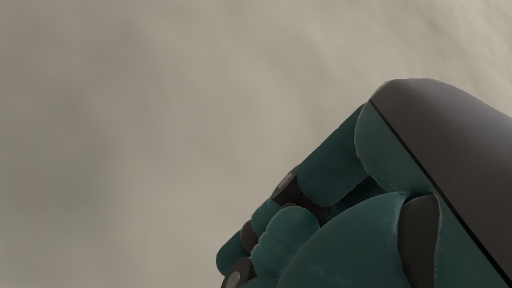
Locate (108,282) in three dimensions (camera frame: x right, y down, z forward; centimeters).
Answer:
(-6.5, 6.1, 20.3)

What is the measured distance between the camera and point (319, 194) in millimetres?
142

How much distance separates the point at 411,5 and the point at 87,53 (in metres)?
0.446

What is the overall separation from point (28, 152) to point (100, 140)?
3.5cm

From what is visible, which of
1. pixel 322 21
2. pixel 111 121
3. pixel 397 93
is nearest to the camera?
pixel 397 93

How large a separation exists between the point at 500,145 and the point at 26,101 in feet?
0.666

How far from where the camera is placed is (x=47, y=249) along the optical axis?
193 mm

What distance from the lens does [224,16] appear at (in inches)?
13.07

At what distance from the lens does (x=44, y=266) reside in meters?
0.190

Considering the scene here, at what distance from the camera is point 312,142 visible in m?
0.333

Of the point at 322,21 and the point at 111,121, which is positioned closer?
the point at 111,121

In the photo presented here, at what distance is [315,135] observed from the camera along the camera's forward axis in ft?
1.112

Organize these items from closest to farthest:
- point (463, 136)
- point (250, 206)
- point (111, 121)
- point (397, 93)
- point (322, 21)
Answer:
point (463, 136)
point (397, 93)
point (111, 121)
point (250, 206)
point (322, 21)

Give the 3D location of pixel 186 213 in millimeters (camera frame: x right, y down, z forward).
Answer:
(-37, 37, 242)

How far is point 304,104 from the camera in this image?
1.137ft

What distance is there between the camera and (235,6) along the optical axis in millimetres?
345

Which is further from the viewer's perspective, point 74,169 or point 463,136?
point 74,169

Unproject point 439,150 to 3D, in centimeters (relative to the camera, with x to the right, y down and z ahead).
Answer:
(3.5, 0.1, 8.7)

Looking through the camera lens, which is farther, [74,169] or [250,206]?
[250,206]

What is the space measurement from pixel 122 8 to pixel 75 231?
140mm

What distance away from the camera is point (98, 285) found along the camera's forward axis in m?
0.200

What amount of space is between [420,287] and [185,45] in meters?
0.246

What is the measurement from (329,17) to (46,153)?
0.299 meters
